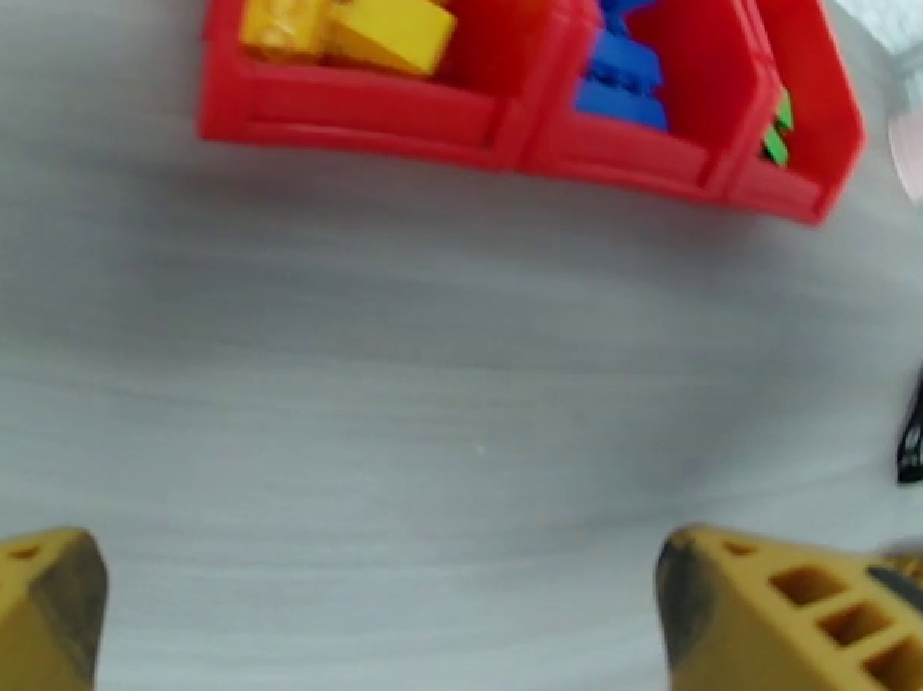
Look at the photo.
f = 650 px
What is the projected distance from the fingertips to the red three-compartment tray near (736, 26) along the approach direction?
The red three-compartment tray near (736, 26): 219 mm.
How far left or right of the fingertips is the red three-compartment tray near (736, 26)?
It's 177 mm right.
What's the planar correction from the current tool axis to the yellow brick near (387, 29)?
It's 6 mm right and 59 mm up in the gripper's frame.
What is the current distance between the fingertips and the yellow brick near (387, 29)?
Roughly 195 mm.
